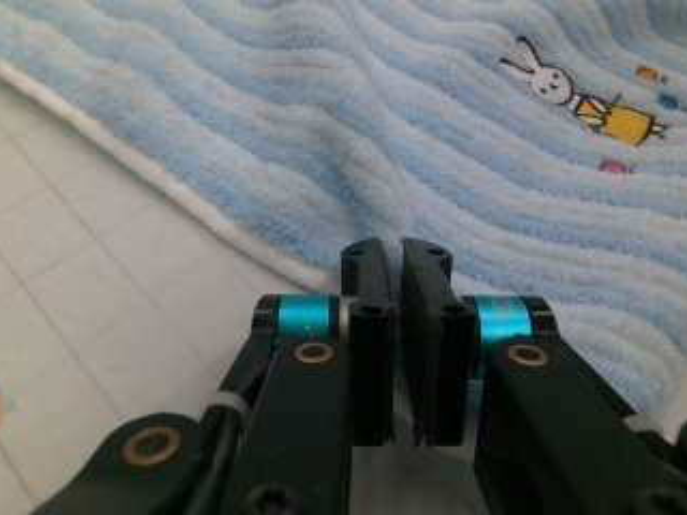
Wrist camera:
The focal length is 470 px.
In the actual world, the spot at (129,97) is how far from the spot at (419,365)?
a) 51 centimeters
b) 25 centimeters
c) 12 centimeters
c)
Please compute the straight-line distance between the spot at (241,170) and the spot at (252,299).
a) 2 centimeters
b) 4 centimeters
b)
Estimate depth: the spot at (533,59).
a) 71 centimeters
b) 35 centimeters
c) 17 centimeters
d) 145 centimeters
c)
is the spot at (303,91) closer than 8 centimeters to the camera
a) No
b) Yes
a)
Pick the nearer of the spot at (252,299) and the spot at (419,365).
a) the spot at (252,299)
b) the spot at (419,365)
b)
How far off is the spot at (241,170) from whoever took this picture?
a) 24 centimeters
b) 13 centimeters
b)
